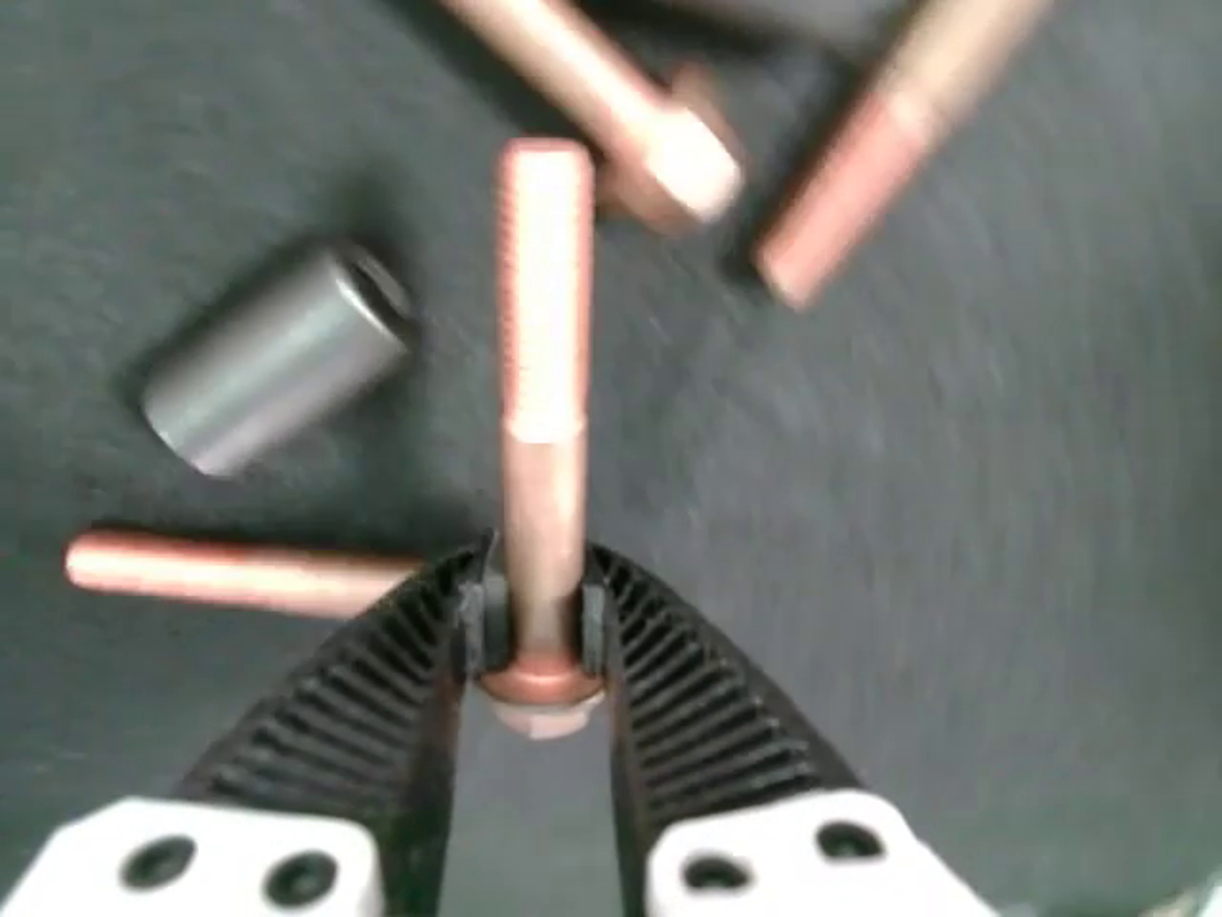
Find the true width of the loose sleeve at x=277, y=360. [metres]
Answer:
0.018 m
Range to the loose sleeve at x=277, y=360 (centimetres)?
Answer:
11.1 cm
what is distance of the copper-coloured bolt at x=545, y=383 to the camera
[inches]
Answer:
4.0 in
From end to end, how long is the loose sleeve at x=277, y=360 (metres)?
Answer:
0.038 m
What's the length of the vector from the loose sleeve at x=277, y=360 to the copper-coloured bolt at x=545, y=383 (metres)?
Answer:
0.036 m
